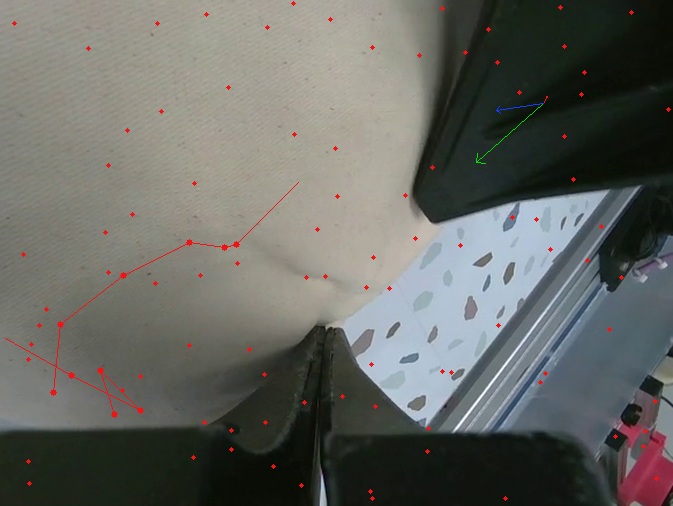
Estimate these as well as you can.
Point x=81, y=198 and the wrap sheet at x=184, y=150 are 0.8 inches apart.
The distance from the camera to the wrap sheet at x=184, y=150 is 3.3 inches.
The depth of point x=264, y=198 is 3.9 inches.
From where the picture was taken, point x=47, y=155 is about 2.9 inches away.
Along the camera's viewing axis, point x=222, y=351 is 4.5 inches out.
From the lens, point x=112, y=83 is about 2.9 inches away.
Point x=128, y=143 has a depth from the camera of 3.1 inches.
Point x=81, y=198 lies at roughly 3.1 inches from the camera.
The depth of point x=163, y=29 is 2.9 inches.
